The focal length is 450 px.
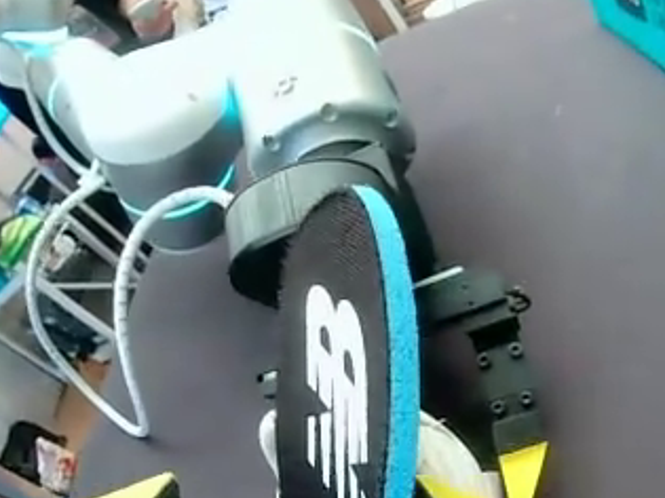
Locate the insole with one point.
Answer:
(340,433)

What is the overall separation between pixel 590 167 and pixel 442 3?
5.473 ft

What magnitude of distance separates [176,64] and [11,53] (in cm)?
37.2

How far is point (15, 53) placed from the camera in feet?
1.41

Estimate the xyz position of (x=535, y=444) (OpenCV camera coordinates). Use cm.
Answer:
(7.9, 7.1, 14.5)

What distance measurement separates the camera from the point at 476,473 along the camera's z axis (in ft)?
0.47

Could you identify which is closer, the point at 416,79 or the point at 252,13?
the point at 252,13

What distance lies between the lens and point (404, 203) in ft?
0.62

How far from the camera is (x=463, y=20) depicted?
1.857ft

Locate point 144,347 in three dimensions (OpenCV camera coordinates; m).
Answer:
(-0.203, 0.103, 0.442)

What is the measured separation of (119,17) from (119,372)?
767 millimetres

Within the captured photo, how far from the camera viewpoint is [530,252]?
0.26 m

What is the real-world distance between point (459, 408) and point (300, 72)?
0.608ft

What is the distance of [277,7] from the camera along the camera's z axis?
0.852ft

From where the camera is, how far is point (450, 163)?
1.188 ft

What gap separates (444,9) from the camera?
1547mm

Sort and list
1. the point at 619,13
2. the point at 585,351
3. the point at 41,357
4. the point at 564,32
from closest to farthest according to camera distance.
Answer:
the point at 585,351 < the point at 619,13 < the point at 564,32 < the point at 41,357

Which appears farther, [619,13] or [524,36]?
[524,36]
